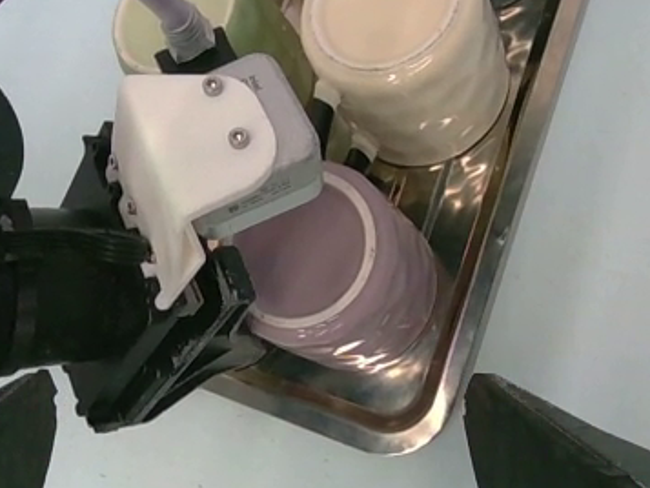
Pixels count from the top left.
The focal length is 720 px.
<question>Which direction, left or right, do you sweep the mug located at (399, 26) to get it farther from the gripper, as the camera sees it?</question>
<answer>Right.</answer>
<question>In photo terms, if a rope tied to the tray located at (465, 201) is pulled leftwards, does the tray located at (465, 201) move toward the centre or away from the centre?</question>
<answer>Toward the centre.</answer>
